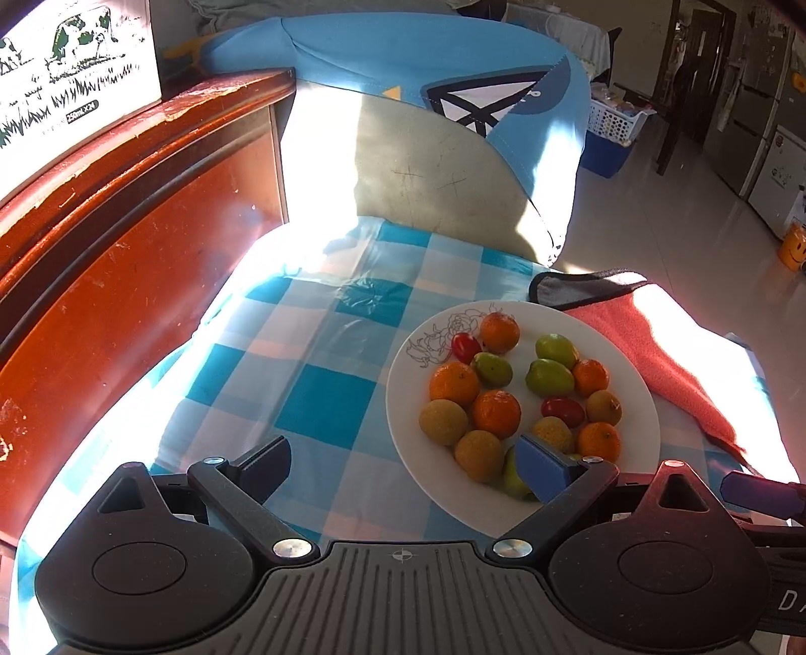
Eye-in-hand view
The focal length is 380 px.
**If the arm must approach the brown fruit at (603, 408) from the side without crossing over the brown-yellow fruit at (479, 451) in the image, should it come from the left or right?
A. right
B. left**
A. right

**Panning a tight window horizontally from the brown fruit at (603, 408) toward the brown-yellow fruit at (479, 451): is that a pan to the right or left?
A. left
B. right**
A. left

